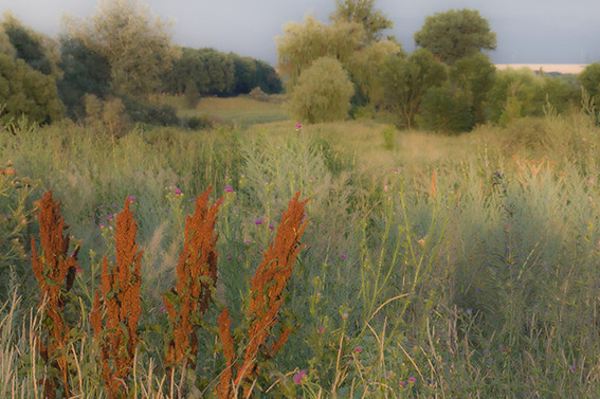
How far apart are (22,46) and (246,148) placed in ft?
85.2

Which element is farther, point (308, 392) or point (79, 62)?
point (79, 62)

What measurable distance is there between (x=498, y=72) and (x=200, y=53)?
27.4 meters

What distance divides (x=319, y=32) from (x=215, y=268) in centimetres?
4098

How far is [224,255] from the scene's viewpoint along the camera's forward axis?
3.38 meters

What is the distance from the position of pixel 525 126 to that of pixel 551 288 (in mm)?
12733

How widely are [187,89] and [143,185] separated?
43.0 meters

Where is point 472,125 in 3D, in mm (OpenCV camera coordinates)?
(7248, -3099, 30942)

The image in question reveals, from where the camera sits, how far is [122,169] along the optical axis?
7459 mm

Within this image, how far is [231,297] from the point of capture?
321 cm

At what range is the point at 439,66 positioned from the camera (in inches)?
1276

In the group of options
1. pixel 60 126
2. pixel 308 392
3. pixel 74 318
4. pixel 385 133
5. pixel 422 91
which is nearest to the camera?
pixel 308 392

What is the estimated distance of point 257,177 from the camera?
18.5 ft

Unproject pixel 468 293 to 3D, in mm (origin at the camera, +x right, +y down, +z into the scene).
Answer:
(998, 558, 4305)

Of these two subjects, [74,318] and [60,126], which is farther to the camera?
[60,126]

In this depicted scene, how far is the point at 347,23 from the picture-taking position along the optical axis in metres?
46.9

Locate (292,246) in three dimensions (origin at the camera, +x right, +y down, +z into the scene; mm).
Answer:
(-18, 117, 1844)

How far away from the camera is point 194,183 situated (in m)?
7.69

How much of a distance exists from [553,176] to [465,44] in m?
50.1

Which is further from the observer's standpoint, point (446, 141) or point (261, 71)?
point (261, 71)

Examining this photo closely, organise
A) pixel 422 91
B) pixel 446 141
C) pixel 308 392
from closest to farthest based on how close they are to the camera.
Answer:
pixel 308 392 < pixel 446 141 < pixel 422 91

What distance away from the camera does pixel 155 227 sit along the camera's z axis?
200 inches

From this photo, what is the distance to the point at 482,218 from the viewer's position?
16.2 ft
